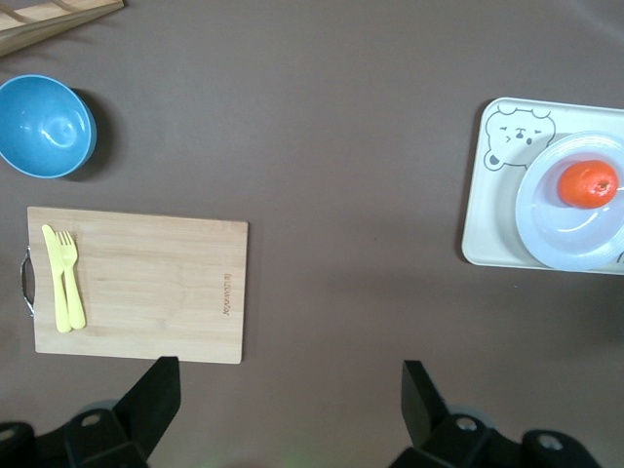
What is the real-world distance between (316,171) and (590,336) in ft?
1.863

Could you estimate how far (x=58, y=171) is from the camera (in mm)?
535

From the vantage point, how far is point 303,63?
55.8cm

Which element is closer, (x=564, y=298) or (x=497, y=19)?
(x=497, y=19)

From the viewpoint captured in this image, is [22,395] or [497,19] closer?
[497,19]

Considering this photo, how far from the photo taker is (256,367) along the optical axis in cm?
64.0

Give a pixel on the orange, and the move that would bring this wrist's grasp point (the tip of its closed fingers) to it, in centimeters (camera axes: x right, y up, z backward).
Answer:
(587, 184), offset (41.6, 14.2, -39.3)

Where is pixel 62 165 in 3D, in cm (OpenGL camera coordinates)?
(-36.4, 10.5, -54.0)

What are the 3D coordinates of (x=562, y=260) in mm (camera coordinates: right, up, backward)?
(416, -38, -631)

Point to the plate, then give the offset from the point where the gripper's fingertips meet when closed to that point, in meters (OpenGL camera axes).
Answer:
(546, 229), offset (0.395, 0.077, -0.460)

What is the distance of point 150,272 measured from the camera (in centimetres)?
58.8

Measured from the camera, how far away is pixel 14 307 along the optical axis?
0.599 metres

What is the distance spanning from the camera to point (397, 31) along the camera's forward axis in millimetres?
558

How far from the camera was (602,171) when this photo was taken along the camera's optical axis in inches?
21.81

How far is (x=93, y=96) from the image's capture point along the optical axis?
0.550 m

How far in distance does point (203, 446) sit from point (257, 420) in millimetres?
108

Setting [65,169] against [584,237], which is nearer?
[65,169]

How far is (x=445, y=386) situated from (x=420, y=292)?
184 millimetres

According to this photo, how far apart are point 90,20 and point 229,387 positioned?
0.600m
